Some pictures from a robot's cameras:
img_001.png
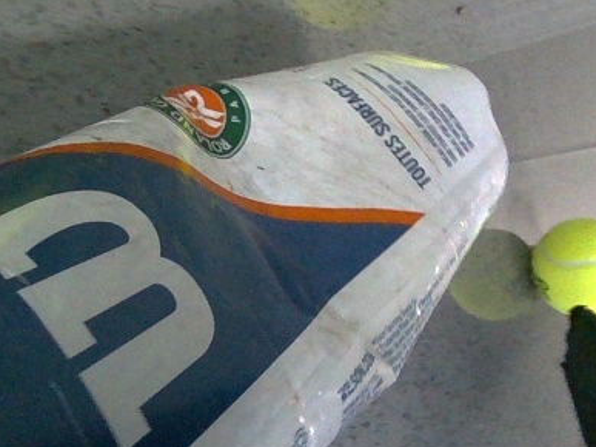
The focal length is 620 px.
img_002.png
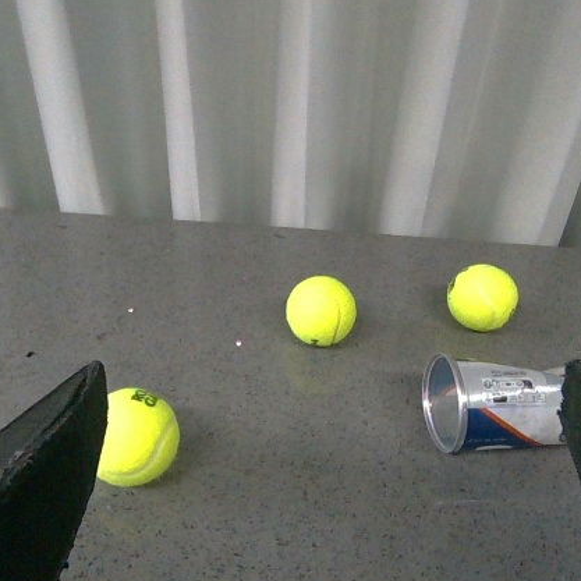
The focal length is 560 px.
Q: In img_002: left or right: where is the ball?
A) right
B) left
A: B) left
